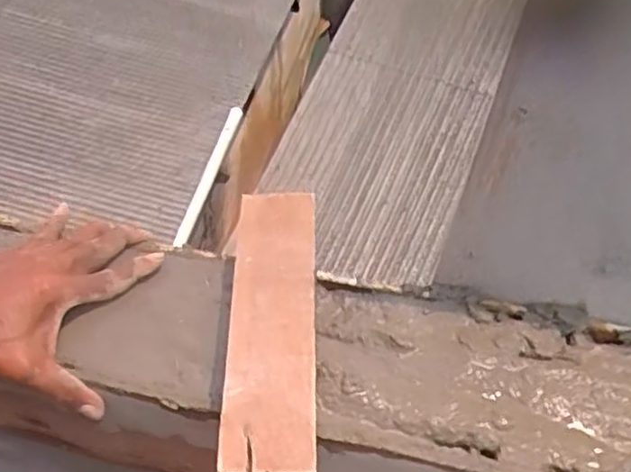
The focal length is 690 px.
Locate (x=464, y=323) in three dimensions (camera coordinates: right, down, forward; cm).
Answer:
(10.5, 6.4, 50.1)

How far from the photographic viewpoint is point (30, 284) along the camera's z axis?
0.458 m

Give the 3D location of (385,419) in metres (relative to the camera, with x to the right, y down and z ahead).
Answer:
(0.046, 0.122, 0.452)

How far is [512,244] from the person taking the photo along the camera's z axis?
0.492m

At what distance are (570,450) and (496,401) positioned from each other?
0.053m

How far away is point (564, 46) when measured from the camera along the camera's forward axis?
0.384m

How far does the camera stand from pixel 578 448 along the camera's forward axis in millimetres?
449

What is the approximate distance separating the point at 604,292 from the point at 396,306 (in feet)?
0.462

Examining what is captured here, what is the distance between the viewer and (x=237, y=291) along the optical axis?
0.469 meters

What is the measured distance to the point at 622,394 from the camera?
1.542 ft

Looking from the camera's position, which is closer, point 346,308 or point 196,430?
point 196,430

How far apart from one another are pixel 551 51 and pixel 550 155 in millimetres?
68

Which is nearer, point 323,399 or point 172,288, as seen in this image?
point 323,399

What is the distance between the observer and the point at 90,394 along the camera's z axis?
0.448m

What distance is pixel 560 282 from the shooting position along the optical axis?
1.650 feet

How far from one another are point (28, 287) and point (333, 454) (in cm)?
23.6

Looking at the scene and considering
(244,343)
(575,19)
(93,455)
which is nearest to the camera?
(575,19)

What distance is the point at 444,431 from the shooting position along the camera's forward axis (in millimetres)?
449

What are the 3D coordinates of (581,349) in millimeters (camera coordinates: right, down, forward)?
(184, 81, 497)

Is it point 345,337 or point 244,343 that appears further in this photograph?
point 345,337

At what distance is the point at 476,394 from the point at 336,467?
0.347 feet

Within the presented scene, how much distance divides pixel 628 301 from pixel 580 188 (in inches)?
4.18

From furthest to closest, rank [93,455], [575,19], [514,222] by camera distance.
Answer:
[93,455]
[514,222]
[575,19]
